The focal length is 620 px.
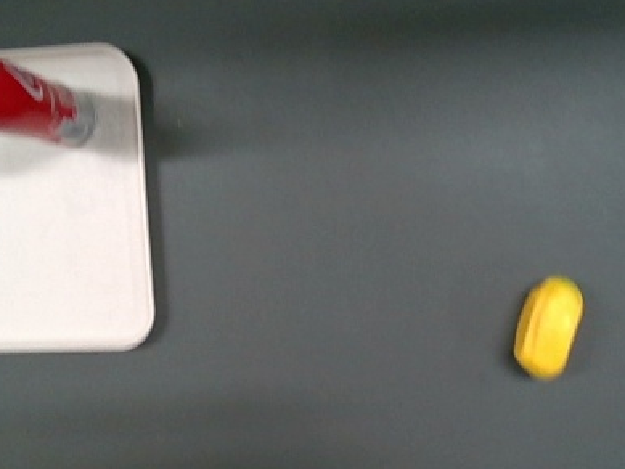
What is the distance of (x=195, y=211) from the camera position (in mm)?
563

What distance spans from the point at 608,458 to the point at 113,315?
1.527ft

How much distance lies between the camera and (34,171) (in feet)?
1.909

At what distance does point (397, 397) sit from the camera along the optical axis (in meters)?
0.542

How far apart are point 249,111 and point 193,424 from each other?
0.289m

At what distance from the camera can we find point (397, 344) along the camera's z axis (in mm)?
541

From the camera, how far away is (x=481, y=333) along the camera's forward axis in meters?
0.532

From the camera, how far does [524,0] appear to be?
0.524 meters

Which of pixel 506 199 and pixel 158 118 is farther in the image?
pixel 158 118

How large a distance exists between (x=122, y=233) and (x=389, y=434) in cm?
30.2

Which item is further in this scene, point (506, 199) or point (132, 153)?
point (132, 153)

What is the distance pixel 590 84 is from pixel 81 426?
550 millimetres

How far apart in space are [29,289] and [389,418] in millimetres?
353

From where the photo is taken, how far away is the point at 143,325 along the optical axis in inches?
22.43

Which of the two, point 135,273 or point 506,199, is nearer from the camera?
point 506,199

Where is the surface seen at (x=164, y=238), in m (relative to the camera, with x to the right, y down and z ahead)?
(-0.132, 0.005, 0.567)

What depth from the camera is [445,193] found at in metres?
0.534

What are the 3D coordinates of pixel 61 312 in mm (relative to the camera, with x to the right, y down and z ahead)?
(-232, 73, 581)

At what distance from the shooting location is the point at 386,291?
54.2cm

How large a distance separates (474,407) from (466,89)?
0.277 metres

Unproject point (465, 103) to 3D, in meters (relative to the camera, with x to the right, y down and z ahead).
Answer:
(0.130, -0.111, 0.531)
